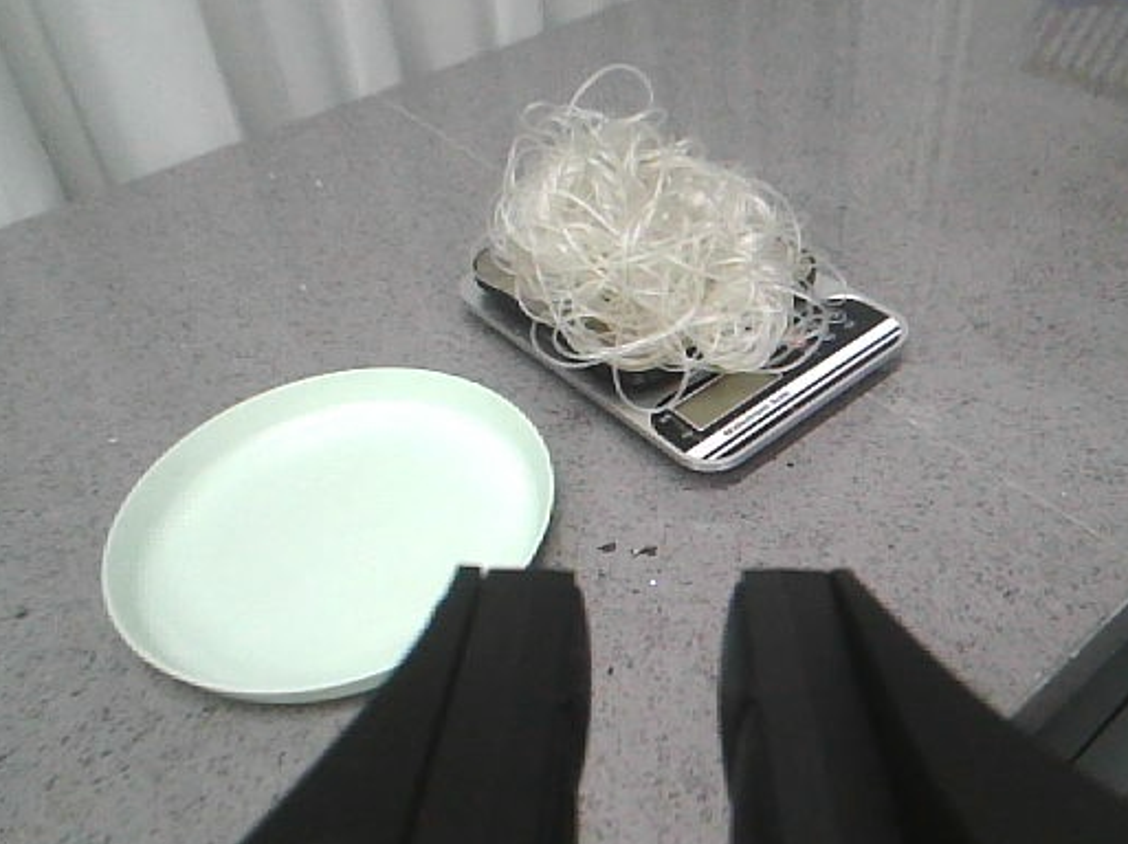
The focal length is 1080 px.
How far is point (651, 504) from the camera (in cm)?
47.4
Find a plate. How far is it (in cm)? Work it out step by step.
Position in the image: (289, 548)
Opposite edges: (152, 664), (489, 392)
Size in the image = sqrt((489 - 152)^2 + (664 - 392)^2) = 433 px
Physical size: about 17.9 cm
Depth = focal length * physical size / size in the image = 1080 * 17.9 / 433 = 44.6 cm
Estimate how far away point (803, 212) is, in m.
0.657
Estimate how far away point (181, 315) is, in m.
0.607
